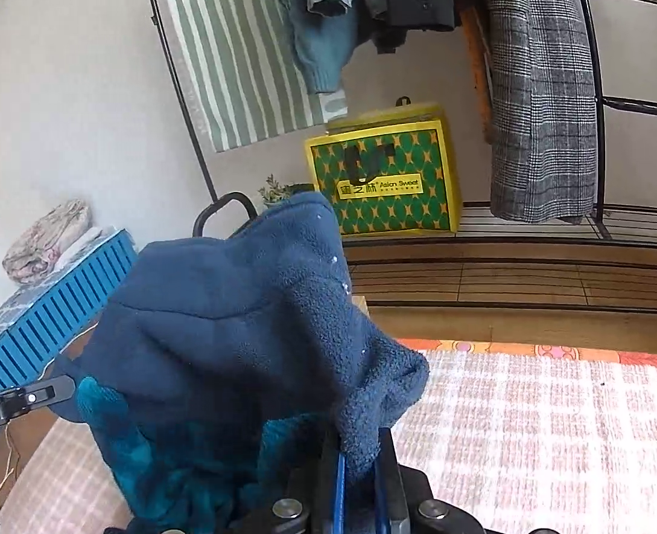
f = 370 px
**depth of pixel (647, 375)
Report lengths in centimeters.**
27.6

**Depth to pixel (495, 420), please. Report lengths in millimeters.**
295

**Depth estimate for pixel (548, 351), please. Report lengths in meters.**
0.351

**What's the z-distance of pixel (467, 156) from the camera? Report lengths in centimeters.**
98.1

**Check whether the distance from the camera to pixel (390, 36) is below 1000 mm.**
yes

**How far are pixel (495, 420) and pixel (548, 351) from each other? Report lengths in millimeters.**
118

